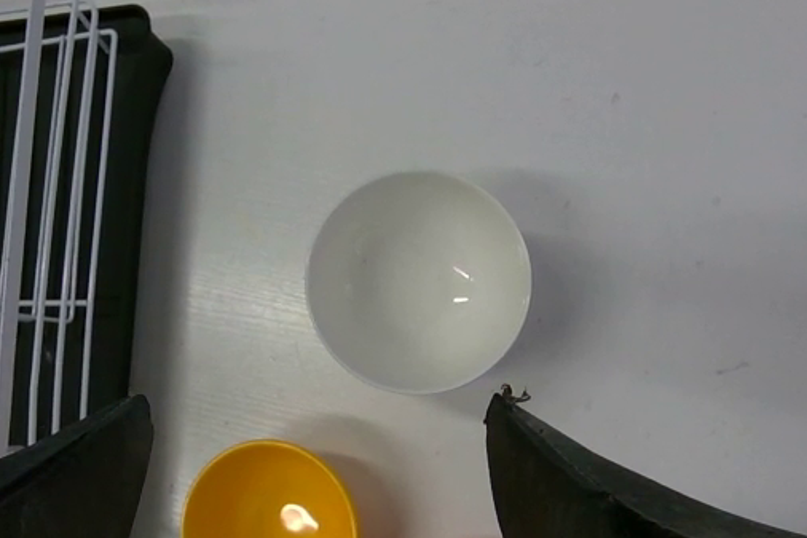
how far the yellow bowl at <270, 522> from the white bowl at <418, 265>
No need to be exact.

I get 19cm.

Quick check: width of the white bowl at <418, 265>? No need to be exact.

Close to 12cm.

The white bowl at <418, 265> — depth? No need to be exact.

Estimated at 38cm.

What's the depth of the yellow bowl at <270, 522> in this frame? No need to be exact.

It's about 41cm away.

